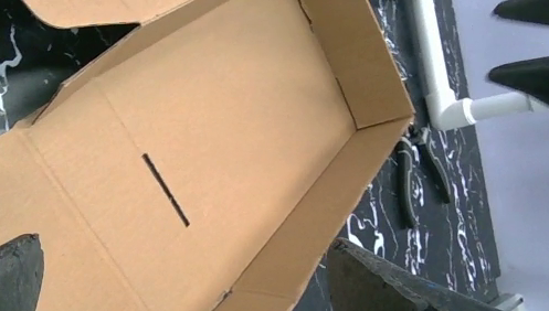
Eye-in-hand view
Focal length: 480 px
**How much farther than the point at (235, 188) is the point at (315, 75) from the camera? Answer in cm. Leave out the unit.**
11.2

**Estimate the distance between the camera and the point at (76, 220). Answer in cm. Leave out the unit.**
26.5

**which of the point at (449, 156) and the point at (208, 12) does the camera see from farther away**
point at (449, 156)

